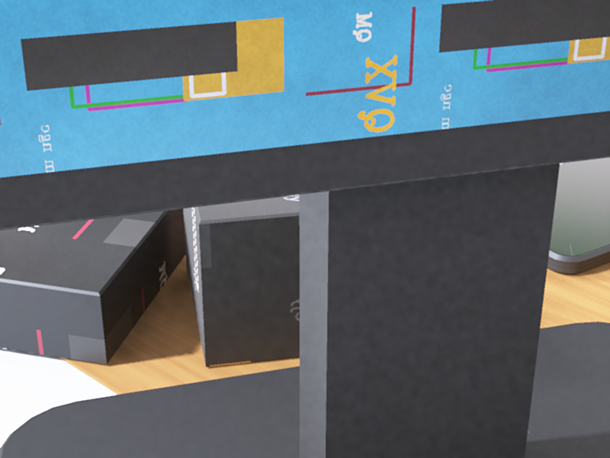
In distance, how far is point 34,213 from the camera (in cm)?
21.9

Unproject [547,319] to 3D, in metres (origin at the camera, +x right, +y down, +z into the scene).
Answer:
(0.087, 0.032, 0.405)

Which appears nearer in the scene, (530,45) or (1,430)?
(530,45)

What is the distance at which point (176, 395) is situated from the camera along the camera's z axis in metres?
0.348

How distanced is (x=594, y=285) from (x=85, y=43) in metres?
0.272

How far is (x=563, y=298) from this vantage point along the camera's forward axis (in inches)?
16.45

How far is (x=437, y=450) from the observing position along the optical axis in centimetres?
28.9

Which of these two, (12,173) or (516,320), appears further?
(516,320)

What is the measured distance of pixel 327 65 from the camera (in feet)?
0.722

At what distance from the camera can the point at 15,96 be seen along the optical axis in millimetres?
207

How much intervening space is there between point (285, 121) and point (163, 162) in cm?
2.5

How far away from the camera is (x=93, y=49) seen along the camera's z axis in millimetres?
206

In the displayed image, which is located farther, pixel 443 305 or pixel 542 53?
pixel 443 305

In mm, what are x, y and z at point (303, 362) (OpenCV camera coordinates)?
(0, 34, 291)

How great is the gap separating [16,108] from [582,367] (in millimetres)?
220

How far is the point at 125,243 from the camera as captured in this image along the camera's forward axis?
395 mm

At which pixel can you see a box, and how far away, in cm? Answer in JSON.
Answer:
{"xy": [84, 282], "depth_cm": 37.2}

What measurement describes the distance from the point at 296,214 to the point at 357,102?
134 mm
